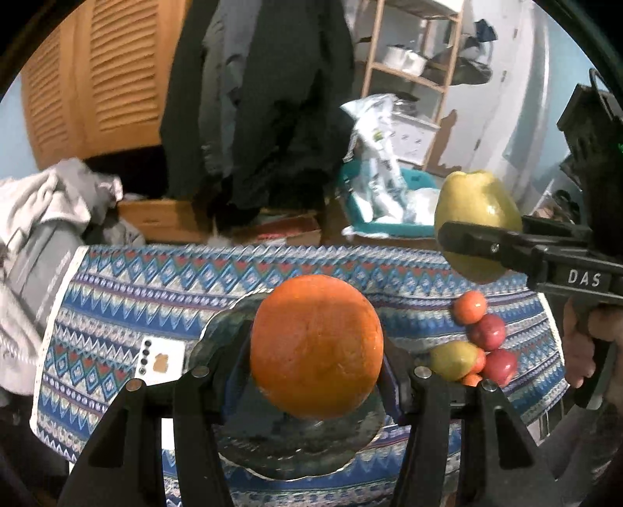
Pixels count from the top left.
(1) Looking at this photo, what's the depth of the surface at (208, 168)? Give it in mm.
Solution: I'd estimate 516 mm.
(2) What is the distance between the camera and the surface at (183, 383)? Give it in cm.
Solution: Depth: 6.5 cm.
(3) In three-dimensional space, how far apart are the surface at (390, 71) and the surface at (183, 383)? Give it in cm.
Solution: Just about 84.3 cm.
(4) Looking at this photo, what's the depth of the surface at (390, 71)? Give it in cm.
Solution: The surface at (390, 71) sits about 53.5 cm away.
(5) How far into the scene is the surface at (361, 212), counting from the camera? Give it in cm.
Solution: Roughly 54.2 cm from the viewpoint.
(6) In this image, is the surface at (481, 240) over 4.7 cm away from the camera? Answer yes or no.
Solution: yes
